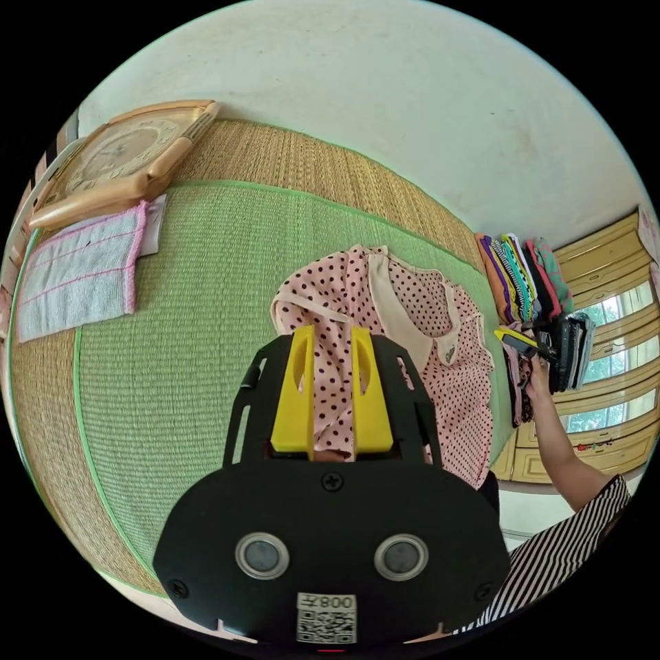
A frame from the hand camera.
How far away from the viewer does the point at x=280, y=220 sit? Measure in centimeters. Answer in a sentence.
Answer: The distance from the camera to the point at x=280, y=220 is 29.7cm.
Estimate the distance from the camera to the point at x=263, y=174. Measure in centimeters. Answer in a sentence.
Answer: The point at x=263, y=174 lies at roughly 29.7cm from the camera.
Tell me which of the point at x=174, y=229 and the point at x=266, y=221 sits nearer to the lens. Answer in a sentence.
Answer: Between the point at x=174, y=229 and the point at x=266, y=221, the lens is nearest to the point at x=174, y=229.
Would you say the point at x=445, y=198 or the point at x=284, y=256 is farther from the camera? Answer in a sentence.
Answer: Between the point at x=445, y=198 and the point at x=284, y=256, the one lying at greater depth is the point at x=445, y=198.
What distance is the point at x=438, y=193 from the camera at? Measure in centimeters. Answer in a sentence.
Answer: The point at x=438, y=193 has a depth from the camera of 63.3cm.
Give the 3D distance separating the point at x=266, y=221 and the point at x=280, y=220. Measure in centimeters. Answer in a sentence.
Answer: Measured in 3D, the distance from the point at x=266, y=221 to the point at x=280, y=220 is 2.5cm.
